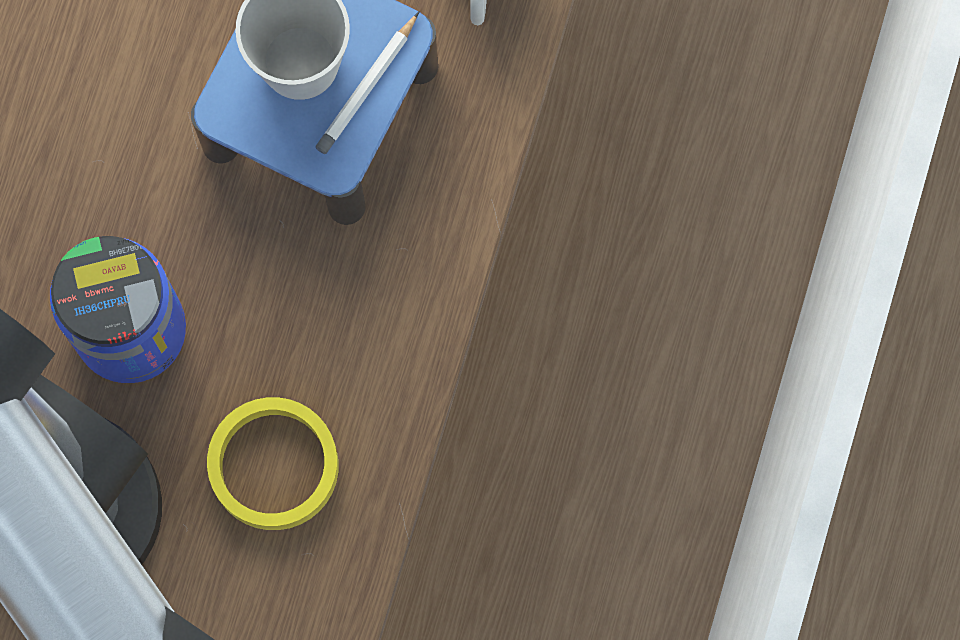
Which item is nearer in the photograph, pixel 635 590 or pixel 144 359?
pixel 144 359

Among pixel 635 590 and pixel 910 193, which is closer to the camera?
pixel 910 193

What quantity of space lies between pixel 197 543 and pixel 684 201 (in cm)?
86.9

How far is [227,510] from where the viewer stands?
229.8 centimetres

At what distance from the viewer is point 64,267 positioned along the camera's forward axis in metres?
2.190

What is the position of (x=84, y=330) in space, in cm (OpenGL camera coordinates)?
(-27.2, -0.7, -218.1)

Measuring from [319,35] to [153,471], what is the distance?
0.336 metres

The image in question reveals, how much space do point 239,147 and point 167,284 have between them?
0.122m

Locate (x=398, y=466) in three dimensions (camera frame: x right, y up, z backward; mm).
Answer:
(-59, -107, -2310)

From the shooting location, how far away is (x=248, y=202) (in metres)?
2.348

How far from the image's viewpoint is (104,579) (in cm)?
184.7

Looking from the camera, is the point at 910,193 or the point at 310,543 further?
the point at 310,543

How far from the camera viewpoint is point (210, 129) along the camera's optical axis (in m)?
2.266

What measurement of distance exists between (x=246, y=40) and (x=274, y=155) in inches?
3.72

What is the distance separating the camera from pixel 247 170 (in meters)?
2.353

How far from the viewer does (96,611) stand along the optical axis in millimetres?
1842

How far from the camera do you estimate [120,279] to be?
7.178 ft
